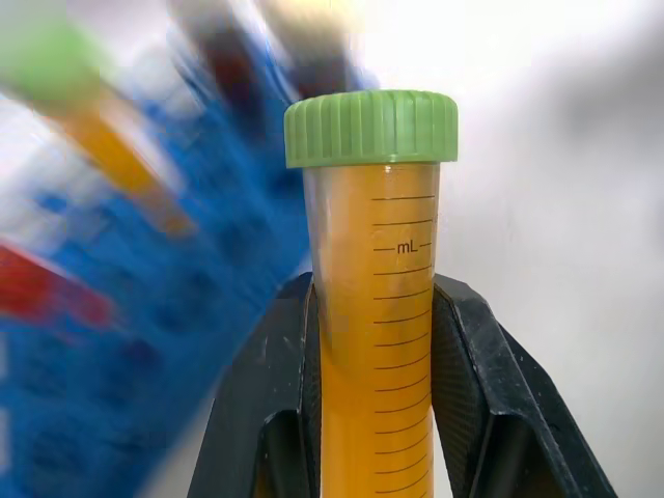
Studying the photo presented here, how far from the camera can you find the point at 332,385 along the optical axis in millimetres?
88

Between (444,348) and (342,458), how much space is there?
3.6cm

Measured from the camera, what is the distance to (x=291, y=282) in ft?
0.295

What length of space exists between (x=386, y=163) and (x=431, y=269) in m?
0.024

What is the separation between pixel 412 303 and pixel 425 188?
0.87 inches

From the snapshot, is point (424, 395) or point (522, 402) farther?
point (424, 395)

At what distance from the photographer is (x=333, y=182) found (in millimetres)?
76

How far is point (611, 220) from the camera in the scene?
20.3 cm

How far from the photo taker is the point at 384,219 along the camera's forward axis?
2.96 inches

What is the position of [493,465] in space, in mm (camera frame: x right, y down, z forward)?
(24, 33, 62)

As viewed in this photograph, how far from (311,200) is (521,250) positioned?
15.5 cm

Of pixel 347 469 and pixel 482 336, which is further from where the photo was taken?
pixel 347 469

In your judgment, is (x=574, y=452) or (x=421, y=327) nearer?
(x=574, y=452)

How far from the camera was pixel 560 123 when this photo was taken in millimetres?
238

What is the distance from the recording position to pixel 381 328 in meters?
0.080

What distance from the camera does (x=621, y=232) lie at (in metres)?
0.199

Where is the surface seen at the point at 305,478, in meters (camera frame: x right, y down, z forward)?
(-0.004, 0.035, 0.062)
